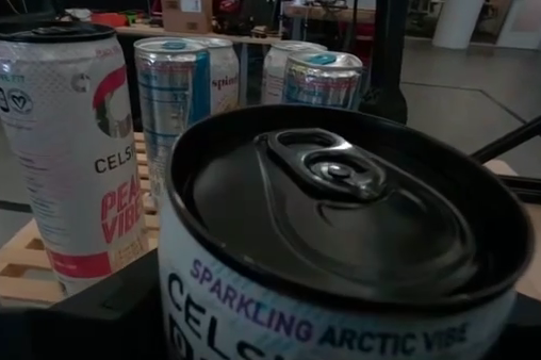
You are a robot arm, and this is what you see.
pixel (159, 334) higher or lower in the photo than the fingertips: lower
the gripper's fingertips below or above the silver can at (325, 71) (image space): below
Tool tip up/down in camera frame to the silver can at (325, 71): up
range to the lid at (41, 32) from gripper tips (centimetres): 13.0
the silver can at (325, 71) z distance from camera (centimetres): 21.6
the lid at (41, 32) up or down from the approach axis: up
